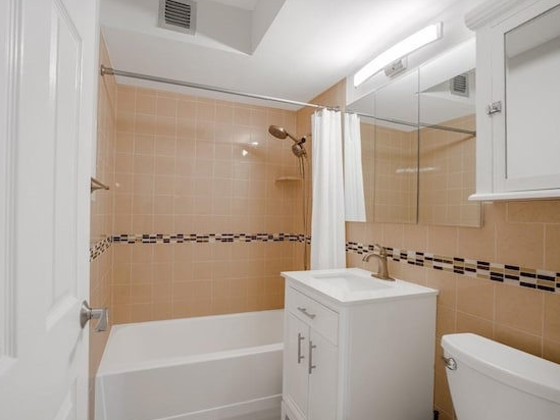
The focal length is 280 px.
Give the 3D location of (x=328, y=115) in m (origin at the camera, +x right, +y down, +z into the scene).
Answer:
(0.34, -0.67, 2.01)

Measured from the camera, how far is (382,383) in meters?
1.26

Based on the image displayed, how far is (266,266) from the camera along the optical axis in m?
2.73

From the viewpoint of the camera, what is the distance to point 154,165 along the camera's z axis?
234cm

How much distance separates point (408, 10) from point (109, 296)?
8.62 ft

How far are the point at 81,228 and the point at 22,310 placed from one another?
34 centimetres

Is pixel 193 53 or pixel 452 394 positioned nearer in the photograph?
pixel 452 394

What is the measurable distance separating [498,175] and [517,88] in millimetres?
316

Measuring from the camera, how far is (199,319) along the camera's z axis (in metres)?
2.42

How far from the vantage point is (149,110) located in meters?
2.33

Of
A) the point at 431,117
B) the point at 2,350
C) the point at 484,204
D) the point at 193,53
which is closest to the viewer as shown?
the point at 2,350

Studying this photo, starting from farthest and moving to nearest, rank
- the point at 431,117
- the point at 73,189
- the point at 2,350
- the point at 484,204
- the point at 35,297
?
1. the point at 431,117
2. the point at 484,204
3. the point at 73,189
4. the point at 35,297
5. the point at 2,350

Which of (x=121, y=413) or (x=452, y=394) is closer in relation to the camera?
(x=452, y=394)

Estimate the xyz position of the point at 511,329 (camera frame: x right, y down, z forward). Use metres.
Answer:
(0.91, 0.47, 1.12)

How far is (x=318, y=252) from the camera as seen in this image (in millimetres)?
1955

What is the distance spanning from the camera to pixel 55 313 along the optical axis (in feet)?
1.78

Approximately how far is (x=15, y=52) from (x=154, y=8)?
1.65m

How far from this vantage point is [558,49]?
0.96 m

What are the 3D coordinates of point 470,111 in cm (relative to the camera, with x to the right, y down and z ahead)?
(85, -44, 128)

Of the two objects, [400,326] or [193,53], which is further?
[193,53]

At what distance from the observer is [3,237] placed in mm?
352

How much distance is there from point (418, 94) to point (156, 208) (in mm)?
2074

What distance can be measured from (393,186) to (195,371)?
165 centimetres
